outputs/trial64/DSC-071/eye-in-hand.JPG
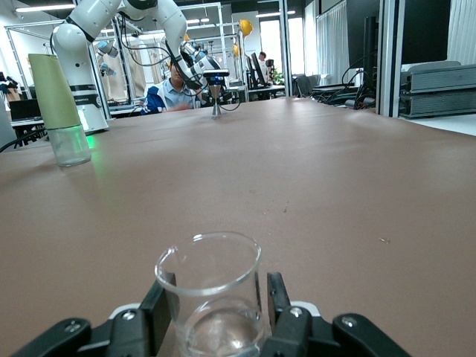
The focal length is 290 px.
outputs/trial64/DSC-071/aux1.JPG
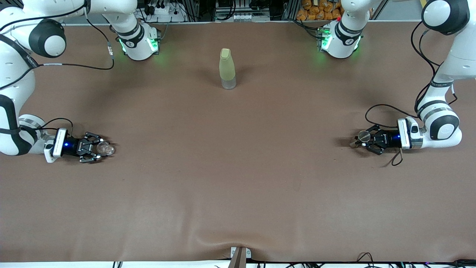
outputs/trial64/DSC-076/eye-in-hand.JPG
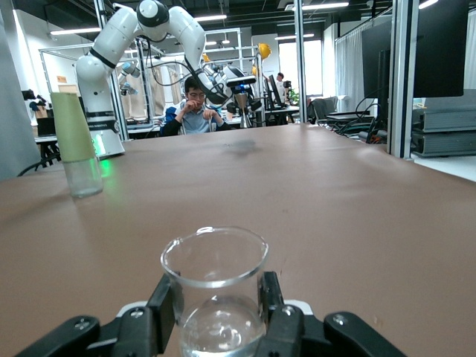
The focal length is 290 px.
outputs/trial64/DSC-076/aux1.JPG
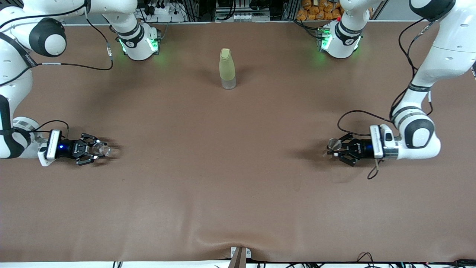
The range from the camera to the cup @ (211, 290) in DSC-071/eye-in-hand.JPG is 12 cm.
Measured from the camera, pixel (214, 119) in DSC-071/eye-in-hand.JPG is 117 cm away.
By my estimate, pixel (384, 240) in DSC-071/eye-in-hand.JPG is 24 cm from the camera.
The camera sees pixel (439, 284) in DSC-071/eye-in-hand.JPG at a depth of 18 cm.
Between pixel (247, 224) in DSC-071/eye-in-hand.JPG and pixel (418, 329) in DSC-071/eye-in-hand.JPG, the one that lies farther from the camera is pixel (247, 224) in DSC-071/eye-in-hand.JPG.
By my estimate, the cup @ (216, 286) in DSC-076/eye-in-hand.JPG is 13 cm from the camera.
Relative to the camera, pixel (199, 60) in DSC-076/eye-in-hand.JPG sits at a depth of 104 cm.
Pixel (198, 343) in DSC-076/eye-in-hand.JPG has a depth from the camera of 14 cm.
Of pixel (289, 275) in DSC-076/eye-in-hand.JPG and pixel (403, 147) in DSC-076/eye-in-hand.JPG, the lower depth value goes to pixel (289, 275) in DSC-076/eye-in-hand.JPG.
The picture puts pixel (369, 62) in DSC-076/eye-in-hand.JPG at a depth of 134 cm.
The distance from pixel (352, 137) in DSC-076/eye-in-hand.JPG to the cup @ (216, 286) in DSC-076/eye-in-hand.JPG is 118 cm.
